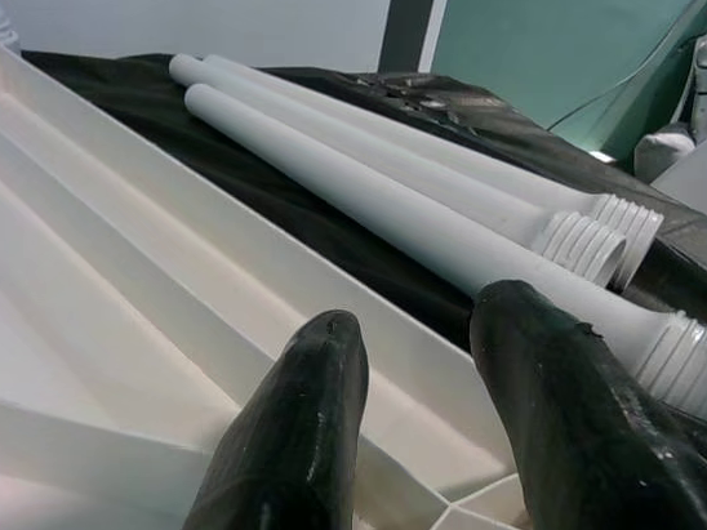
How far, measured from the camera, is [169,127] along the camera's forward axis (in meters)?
0.360

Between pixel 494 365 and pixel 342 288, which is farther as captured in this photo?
pixel 342 288

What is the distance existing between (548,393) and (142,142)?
25.7 centimetres

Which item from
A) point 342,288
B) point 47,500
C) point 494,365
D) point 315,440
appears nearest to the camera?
point 315,440

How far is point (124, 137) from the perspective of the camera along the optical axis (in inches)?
10.99

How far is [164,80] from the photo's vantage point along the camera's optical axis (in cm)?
46.1

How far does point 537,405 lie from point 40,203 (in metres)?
0.235

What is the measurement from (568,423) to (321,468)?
30 millimetres

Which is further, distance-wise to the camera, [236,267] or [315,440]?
[236,267]

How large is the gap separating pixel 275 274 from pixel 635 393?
0.165 m

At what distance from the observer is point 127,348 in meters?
0.179

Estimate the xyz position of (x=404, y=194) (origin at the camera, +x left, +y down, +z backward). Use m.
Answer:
(-0.024, -0.034, -0.248)

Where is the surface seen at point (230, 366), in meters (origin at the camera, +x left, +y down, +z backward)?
(0.038, 0.032, -0.165)

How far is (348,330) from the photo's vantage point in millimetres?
92

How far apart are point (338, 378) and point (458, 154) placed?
0.270 metres

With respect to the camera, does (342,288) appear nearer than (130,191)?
Yes

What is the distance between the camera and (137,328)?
0.187 m

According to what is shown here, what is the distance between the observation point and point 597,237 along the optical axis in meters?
0.210

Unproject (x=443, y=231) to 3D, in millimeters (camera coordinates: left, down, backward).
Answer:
(-38, -14, -222)

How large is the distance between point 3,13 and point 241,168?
19.9 centimetres

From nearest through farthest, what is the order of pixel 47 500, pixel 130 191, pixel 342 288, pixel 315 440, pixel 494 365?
1. pixel 315 440
2. pixel 494 365
3. pixel 47 500
4. pixel 342 288
5. pixel 130 191

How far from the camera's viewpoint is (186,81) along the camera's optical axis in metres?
0.443

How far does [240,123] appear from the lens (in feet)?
1.091
